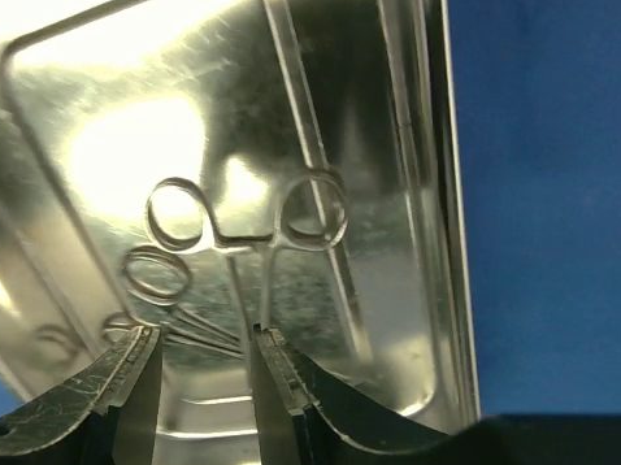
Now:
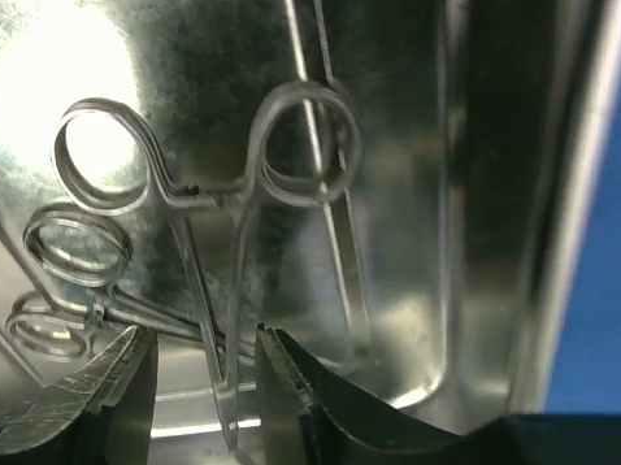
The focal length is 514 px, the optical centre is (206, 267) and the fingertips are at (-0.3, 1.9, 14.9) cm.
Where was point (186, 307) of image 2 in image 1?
[230, 325]
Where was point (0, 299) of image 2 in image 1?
[94, 316]
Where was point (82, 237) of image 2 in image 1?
[158, 270]
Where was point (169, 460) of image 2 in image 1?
[217, 457]
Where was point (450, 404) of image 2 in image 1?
[439, 413]
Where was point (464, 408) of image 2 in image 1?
[449, 415]
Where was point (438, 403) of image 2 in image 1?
[430, 412]
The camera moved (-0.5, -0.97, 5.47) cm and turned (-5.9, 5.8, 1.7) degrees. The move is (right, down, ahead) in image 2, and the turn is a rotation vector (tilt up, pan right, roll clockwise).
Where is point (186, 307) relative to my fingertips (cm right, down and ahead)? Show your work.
Match in image 1: (230, 325)
Lens distortion: small
Corrected for the turn = (230, 325) rotated by (5.9, -5.8, -1.7) degrees = (179, 272)
Shift in y = 272 - 307 = -35 px
Pixels from centre = 272 - 267 = 5 px
Depth = (focal length × move down - pixels from centre × move ahead) / shift = (514 × (-0.97) - 5 × 5.47) / (-35) = (-498.58 - 27.35) / (-35) = -525.93 / (-35) = 15.0 cm
Right of the camera = (x - centre x) × depth / focal length = (186 - 206) × 15.0 / 514 = -0.6 cm
Down from the camera = (y - centre y) × depth / focal length = (307 - 267) × 15.0 / 514 = 1.2 cm
From the fingertips = (right, down, depth) - fingertips = (-0.6, 1.2, 15.0) - (-0.3, 1.9, 14.9) = (-0.3, -0.7, 0.1) cm
Between the fingers? maybe
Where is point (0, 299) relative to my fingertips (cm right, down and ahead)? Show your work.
Match in image 1: (94, 316)
Lens distortion: small
Corrected for the turn = (94, 316) rotated by (5.9, -5.8, -1.7) degrees = (40, 268)
Shift in x = 40 - 0 = 40 px
Pixels from centre = 40 - 206 = -166 px
Depth = (focal length × move right - pixels from centre × move ahead) / shift = (514 × (-0.5) - (-166) × 5.47) / 40 = (-257 - (-908.02)) / 40 = 651.02 / 40 = 16.3 cm
Right of the camera = (x - centre x) × depth / focal length = (0 - 206) × 16.3 / 514 = -6.5 cm
Down from the camera = (y - centre y) × depth / focal length = (299 - 267) × 16.3 / 514 = 1.0 cm
From the fingertips = (right, down, depth) - fingertips = (-6.5, 1.0, 16.3) - (-0.3, 1.9, 14.9) = (-6.2, -0.9, 1.4) cm
Between the fingers? no
